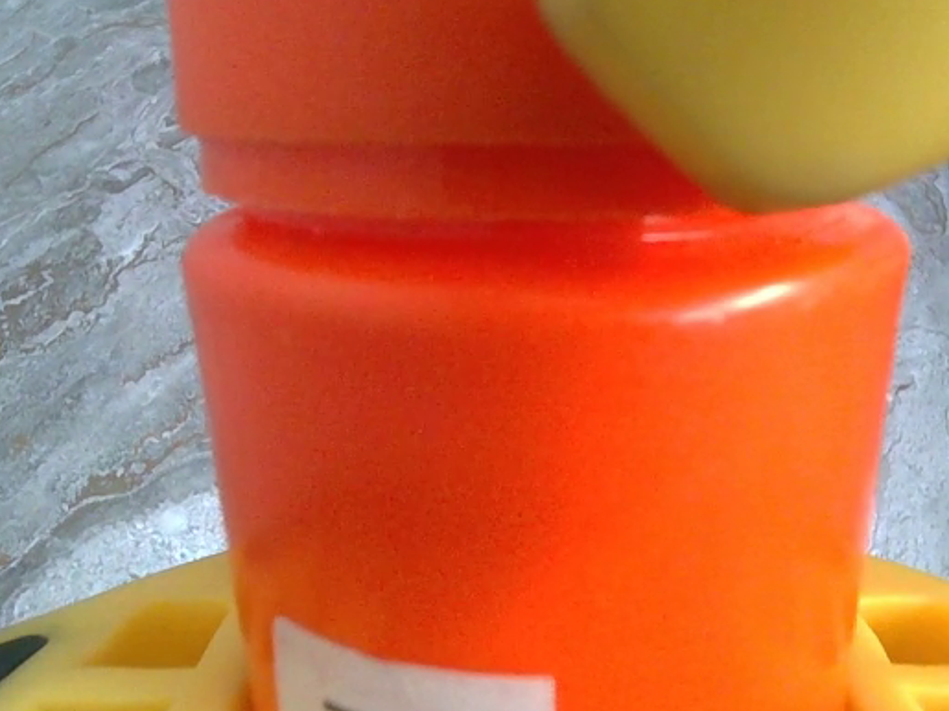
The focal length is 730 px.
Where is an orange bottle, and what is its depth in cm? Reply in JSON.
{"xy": [548, 406], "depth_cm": 4.6}
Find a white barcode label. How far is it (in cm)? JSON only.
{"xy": [334, 691], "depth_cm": 5.6}
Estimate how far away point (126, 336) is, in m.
0.34
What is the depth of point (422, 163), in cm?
4.8
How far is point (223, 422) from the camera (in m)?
0.06
